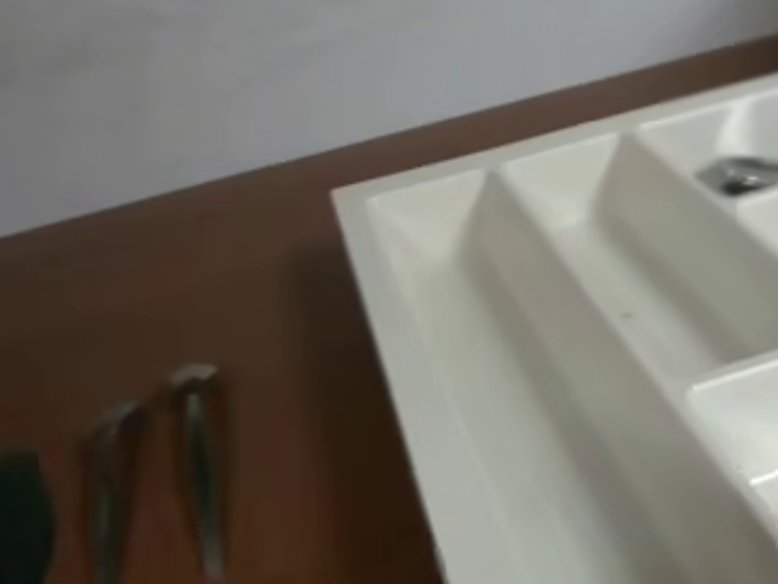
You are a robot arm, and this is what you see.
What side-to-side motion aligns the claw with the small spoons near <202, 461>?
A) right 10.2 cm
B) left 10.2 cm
B) left 10.2 cm

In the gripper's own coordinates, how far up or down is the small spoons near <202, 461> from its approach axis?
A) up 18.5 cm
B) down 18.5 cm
B) down 18.5 cm

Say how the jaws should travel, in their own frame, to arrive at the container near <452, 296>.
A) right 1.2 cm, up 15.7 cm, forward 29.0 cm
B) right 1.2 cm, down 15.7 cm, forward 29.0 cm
B) right 1.2 cm, down 15.7 cm, forward 29.0 cm

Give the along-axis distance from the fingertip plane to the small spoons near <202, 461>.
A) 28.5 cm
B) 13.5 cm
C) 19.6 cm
C) 19.6 cm

